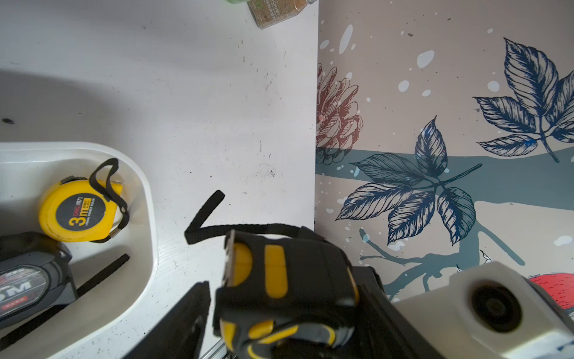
Operator: Gripper needs to face the white storage box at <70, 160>. What's the shift across and up/down?
Robot: Left 21.2 cm; up 1.1 cm
Operator: Is the dark strap at <108, 193> on the gripper's right or left side?
Robot: Left
Operator: How much does the wrist need to advance for the fingertips to be even with the dark strap at <108, 193>?
Robot: 10.8 cm
Operator: Along the direction of approach, how far does the white storage box lie ahead of the tips?
Robot: 12.3 cm
